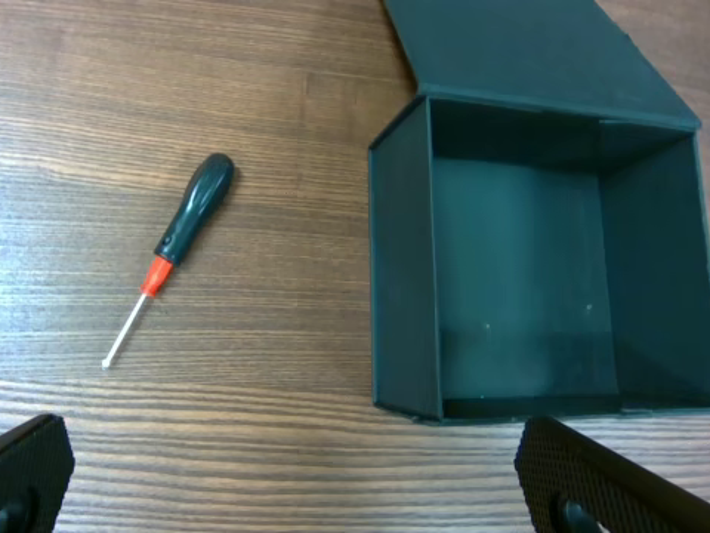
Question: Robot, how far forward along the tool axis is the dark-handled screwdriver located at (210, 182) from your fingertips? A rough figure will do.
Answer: 22 cm

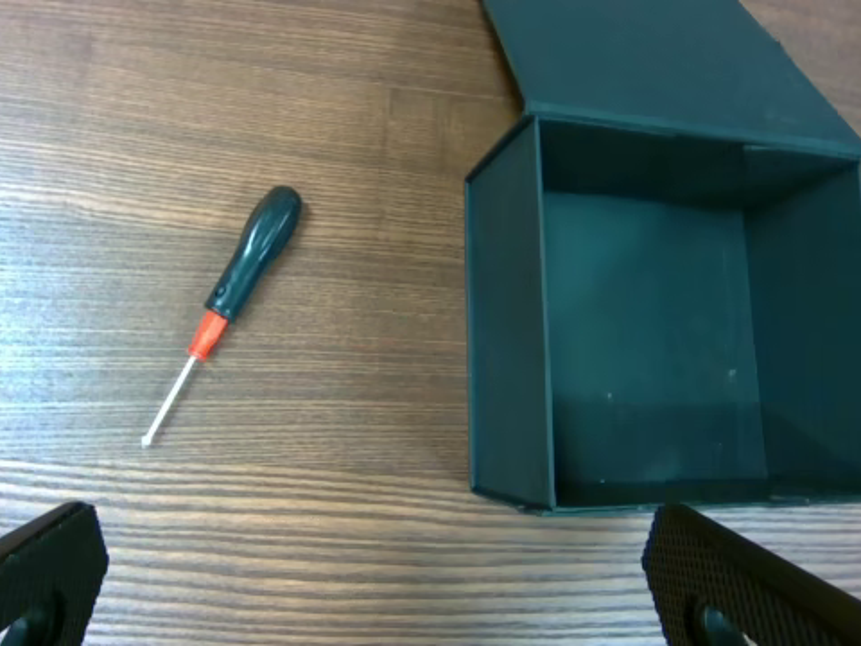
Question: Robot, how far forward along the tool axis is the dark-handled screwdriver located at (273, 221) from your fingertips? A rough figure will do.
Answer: 22 cm

